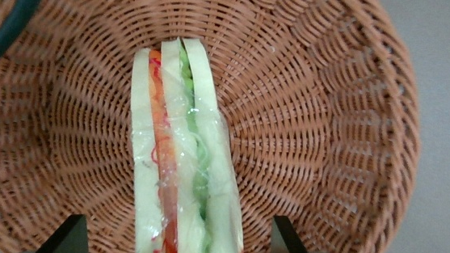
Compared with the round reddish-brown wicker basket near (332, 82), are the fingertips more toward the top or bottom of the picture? bottom
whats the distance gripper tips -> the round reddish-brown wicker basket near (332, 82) about 13.4 cm
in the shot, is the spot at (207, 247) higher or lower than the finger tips lower
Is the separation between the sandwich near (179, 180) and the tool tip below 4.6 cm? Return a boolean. true
